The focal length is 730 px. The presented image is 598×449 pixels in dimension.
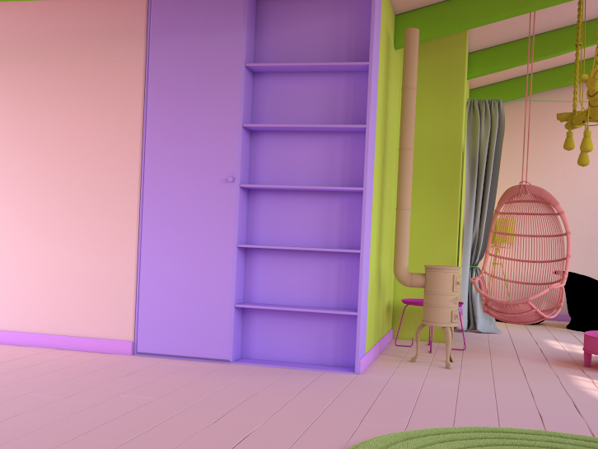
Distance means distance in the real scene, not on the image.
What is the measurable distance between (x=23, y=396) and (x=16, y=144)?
2.66 metres

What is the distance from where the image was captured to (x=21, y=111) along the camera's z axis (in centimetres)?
619

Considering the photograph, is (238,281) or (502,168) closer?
(238,281)

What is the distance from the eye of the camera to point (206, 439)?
140 inches

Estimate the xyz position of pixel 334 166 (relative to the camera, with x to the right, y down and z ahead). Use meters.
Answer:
(0.28, -0.46, 5.79)

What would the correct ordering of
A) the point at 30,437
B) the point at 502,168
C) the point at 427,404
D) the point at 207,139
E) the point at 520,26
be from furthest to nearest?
the point at 502,168 → the point at 520,26 → the point at 207,139 → the point at 427,404 → the point at 30,437

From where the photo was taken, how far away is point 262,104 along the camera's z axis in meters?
5.94

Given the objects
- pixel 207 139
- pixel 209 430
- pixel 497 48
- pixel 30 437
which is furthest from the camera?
pixel 497 48

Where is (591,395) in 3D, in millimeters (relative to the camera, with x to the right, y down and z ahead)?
(2038, 1192, 5032)

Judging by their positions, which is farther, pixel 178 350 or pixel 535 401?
pixel 178 350

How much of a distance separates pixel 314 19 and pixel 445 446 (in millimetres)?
3677

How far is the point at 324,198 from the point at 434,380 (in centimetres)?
163

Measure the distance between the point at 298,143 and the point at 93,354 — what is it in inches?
92.8

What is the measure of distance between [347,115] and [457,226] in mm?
2271

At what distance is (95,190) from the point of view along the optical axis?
6.01 metres

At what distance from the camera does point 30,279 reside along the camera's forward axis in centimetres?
613

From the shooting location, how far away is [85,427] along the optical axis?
3.68m

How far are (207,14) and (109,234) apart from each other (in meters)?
1.93

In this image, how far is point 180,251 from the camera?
5800 mm

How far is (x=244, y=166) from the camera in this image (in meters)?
5.82

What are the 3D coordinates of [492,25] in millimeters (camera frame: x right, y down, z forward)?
(2002, -2064, 7632)

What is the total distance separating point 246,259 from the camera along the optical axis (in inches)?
234

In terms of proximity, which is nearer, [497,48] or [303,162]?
[303,162]
